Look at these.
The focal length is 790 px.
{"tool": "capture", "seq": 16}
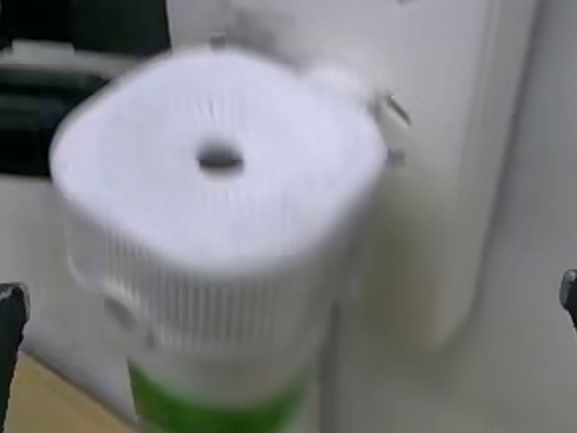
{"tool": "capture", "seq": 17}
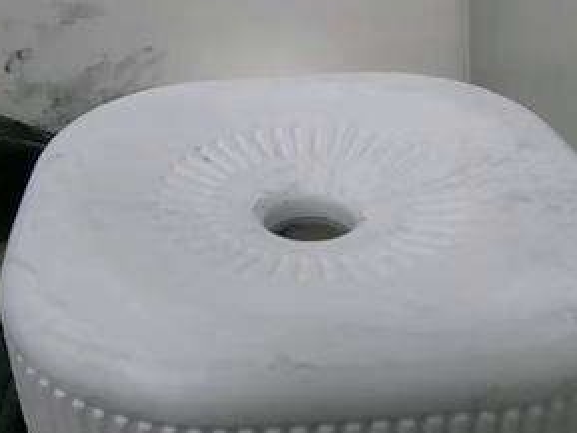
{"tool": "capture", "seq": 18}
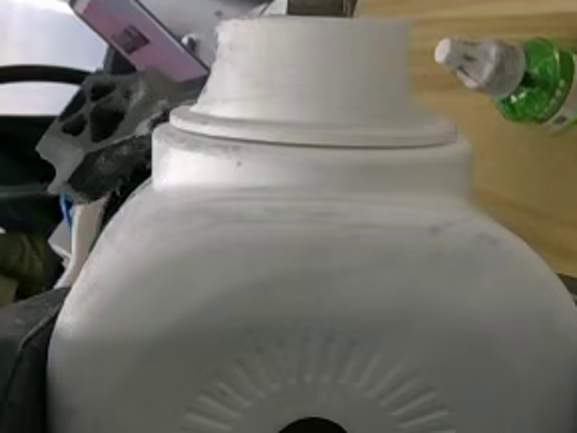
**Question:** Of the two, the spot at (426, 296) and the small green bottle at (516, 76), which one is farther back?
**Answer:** small green bottle at (516, 76)

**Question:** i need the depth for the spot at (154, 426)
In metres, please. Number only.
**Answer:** 0.076

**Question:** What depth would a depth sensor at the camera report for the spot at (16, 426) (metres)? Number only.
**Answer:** 0.071

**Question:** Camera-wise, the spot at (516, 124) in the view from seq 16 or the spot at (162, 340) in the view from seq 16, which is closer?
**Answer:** spot at (162, 340) in the view from seq 16

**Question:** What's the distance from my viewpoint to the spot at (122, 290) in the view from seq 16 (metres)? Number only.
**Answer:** 0.133

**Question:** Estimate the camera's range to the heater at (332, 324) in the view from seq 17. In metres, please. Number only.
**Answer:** 0.059

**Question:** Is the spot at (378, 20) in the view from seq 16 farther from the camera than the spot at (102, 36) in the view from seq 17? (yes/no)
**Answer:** yes

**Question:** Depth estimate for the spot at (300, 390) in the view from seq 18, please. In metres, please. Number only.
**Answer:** 0.076

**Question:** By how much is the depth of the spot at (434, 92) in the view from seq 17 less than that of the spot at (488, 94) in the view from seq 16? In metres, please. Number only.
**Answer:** 0.062

